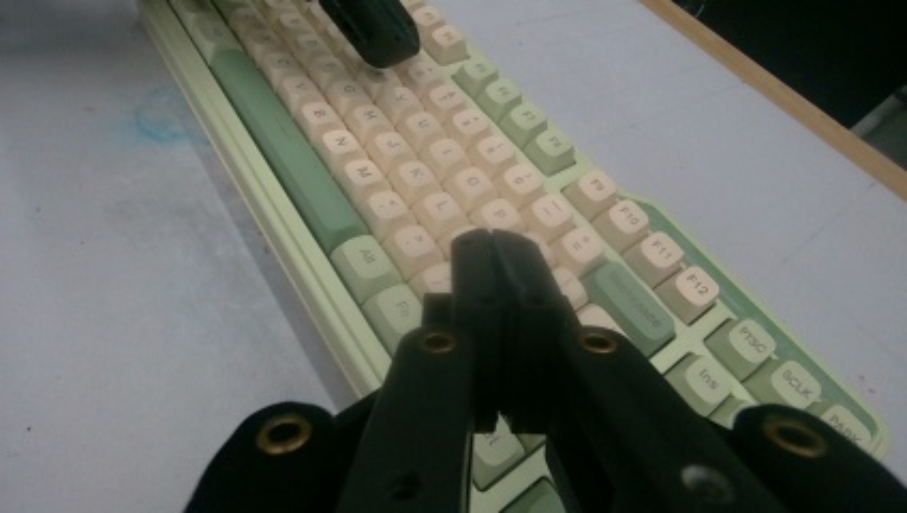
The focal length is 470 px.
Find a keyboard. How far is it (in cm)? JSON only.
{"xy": [381, 159], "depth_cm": 19.4}
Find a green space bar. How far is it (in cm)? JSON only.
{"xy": [334, 223], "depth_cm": 16.9}
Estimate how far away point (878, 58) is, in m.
1.255
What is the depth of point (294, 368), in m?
0.164
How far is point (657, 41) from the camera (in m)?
0.381
